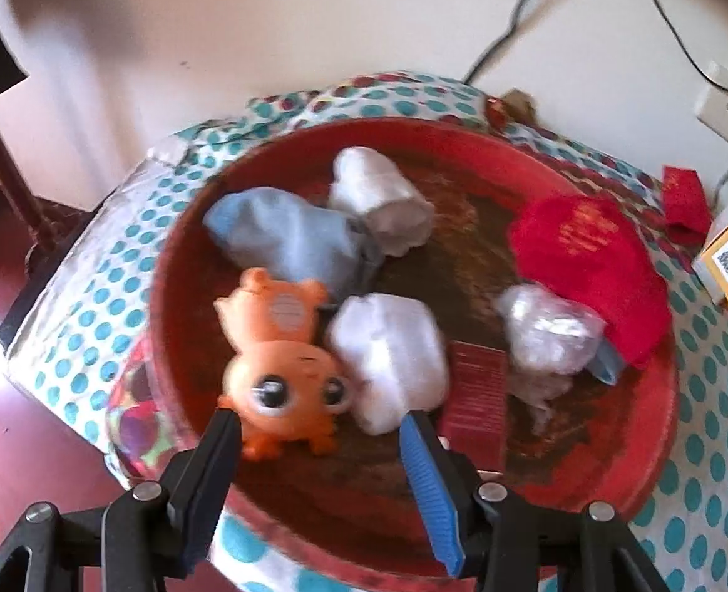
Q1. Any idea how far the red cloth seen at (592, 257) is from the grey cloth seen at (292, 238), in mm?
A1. 158 mm

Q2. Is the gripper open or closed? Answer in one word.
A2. Open

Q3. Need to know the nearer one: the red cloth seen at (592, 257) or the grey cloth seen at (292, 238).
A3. the red cloth

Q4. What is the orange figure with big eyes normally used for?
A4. It is a toy, normally used for children to play with.

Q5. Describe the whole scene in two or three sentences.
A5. A round red tray sits on a dotted cloth against a pale wall, holding an orange toy, several bundled cloths, a small dark red box and a crumpled clear plastic item. Two dark gripper fingers reach in from the bottom of the view.

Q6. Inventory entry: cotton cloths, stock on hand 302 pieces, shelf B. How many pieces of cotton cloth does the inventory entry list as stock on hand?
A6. The entry lists 302 pieces in stock.

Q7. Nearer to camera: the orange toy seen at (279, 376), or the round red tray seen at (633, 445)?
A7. the orange toy

